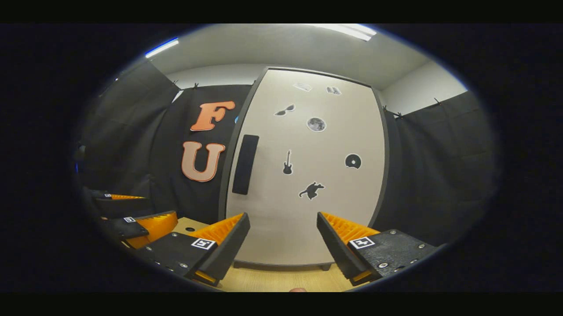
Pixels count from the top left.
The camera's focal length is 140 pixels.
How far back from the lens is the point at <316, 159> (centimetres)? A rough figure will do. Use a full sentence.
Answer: The range from the camera to the point at <316, 159> is 30 cm.
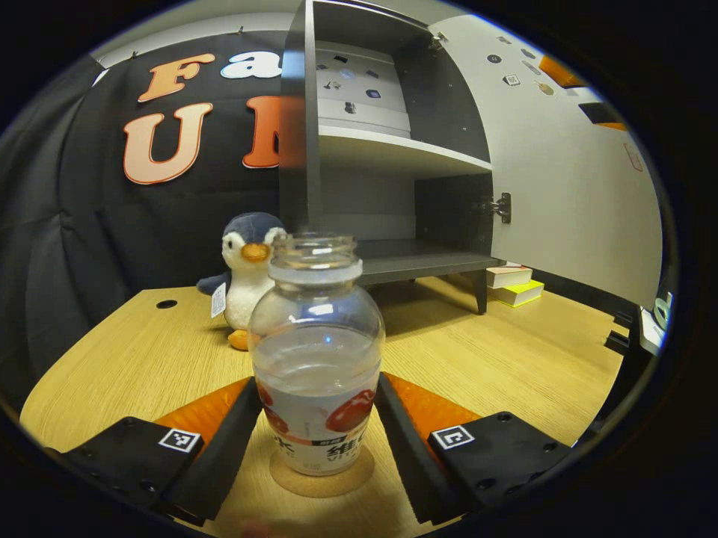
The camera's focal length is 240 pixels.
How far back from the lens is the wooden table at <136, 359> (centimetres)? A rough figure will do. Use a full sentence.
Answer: The range from the camera to the wooden table at <136, 359> is 20 cm.
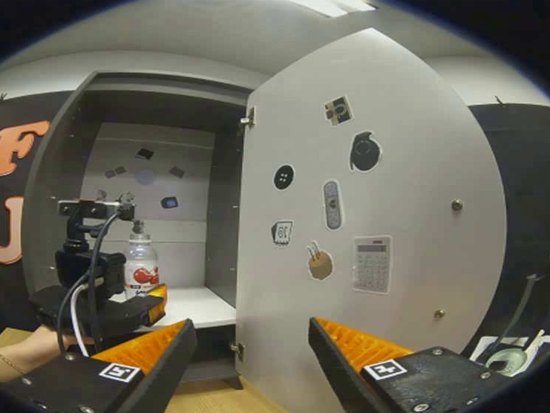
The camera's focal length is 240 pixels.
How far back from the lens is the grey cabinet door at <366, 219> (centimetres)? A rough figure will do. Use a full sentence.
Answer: The range from the camera to the grey cabinet door at <366, 219> is 22 cm.
